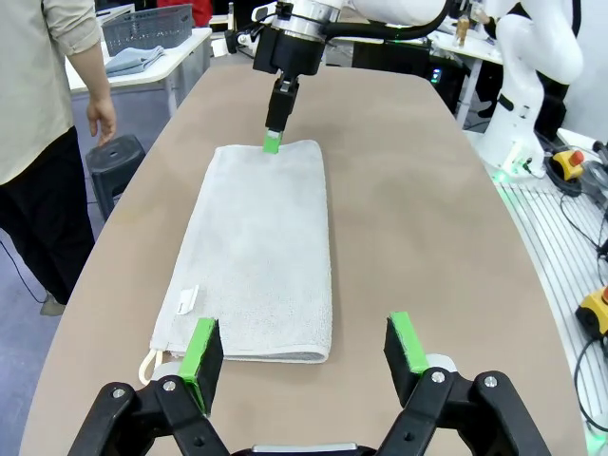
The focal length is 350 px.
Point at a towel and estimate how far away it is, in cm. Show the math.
Pixel: (261, 247)
Edge pixels: (181, 246), (329, 252)
Size in the image = √((329 − 181)² + (252 − 246)²) = 148 px
Actual size ≈ 18.0 cm
Distance = focal length × actual size / size in the image = 350 × 18.0 / 148 = 42.6 cm
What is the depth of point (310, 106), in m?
0.670
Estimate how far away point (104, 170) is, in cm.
127.4
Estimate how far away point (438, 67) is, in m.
2.324
